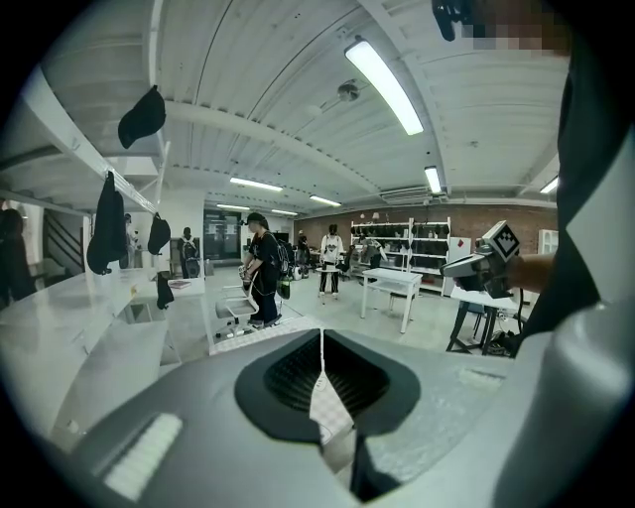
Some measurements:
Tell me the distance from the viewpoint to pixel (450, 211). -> approx. 9.7 feet
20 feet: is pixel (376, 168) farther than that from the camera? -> no
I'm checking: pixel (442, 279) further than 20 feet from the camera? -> no
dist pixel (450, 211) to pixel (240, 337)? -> approx. 15.1 feet
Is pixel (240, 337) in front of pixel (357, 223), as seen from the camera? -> yes
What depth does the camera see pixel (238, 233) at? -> approx. 15.3 feet
